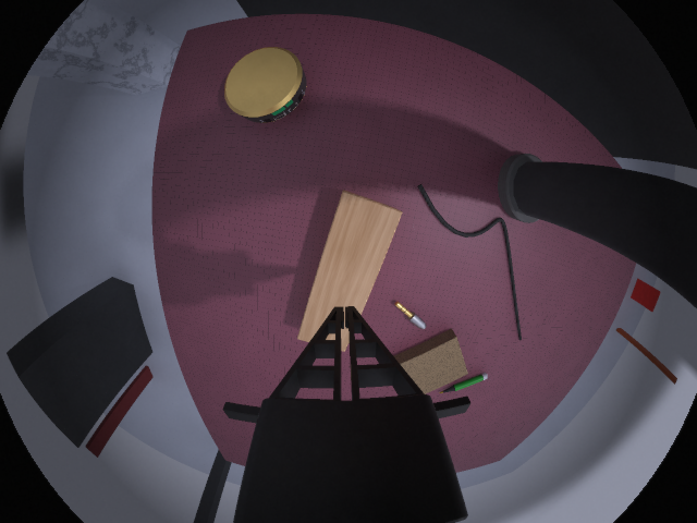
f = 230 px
Operator: Would you say the box at (435, 362) lies more than 70 cm from where the camera is?
Robot: No
Operator: How far is pixel (147, 94) from where the picture was taken?
Robot: 65.6 cm
Operator: Find the difference in distance from the camera, the marker at (466, 382) versus the block at (350, 260).
Robot: 10.6 cm
Operator: How much distance separates the camera from pixel (344, 376)?
Robot: 33.0 cm
Operator: Guess how far the plug at (412, 316) is from the lens.
Robot: 28.3 cm
Operator: Quick one: depth of the can at (266, 85)?
Robot: 16.9 cm
Operator: I'd like to know the distance between the plug at (412, 316) and the marker at (466, 382).
Robot: 20.0 cm
